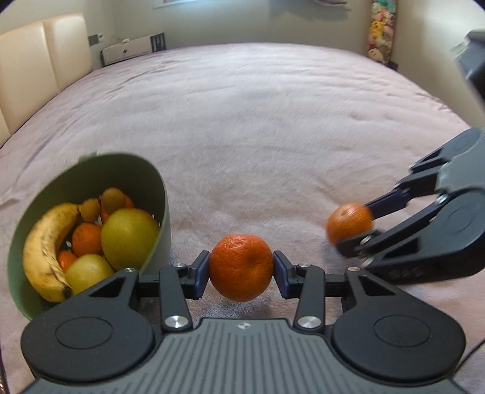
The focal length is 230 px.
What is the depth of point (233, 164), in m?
0.315
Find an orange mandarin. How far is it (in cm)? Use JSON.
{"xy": [241, 267], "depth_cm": 12.6}
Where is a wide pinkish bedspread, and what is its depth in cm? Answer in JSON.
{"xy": [258, 127], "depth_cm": 38.3}
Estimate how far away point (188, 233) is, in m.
0.239
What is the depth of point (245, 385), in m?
0.038
